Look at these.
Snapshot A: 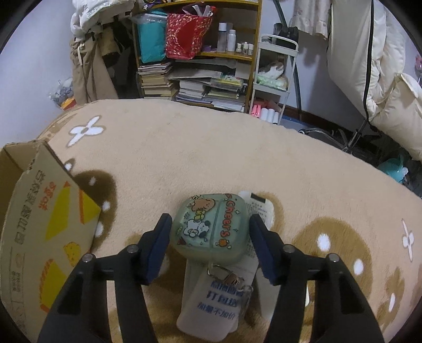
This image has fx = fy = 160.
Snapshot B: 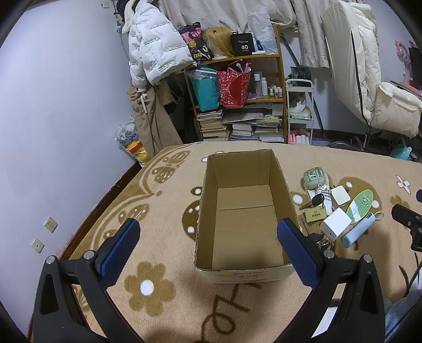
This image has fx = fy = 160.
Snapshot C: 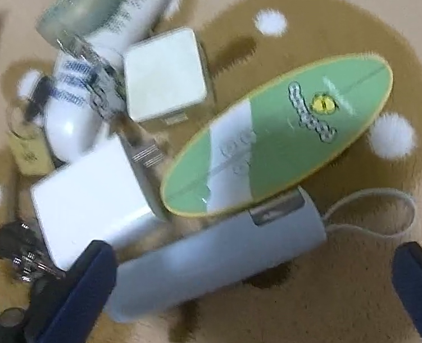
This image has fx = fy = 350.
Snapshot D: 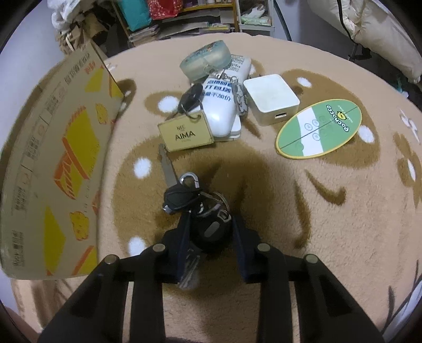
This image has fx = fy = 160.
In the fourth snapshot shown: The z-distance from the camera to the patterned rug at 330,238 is 0.100 m.
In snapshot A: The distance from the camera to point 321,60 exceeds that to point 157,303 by 0.556 m.
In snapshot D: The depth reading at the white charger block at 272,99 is 0.134 m.
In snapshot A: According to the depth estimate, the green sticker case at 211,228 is 0.103 m from the camera.
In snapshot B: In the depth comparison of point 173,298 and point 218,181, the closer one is point 173,298.
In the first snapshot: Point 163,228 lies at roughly 0.097 m from the camera.
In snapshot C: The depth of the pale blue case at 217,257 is 0.147 m.
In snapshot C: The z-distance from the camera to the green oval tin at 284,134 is 0.176 m.
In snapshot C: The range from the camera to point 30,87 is 0.229 m.
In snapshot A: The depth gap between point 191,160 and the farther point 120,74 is 0.620 m.
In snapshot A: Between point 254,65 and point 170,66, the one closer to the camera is point 254,65.
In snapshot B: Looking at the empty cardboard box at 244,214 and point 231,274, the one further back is the empty cardboard box at 244,214.
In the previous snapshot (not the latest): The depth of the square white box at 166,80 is 0.184 m.
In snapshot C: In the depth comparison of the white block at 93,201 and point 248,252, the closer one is point 248,252.
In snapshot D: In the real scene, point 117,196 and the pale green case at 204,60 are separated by 0.163 m, point to point.
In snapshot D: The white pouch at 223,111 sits 0.127 m from the camera.
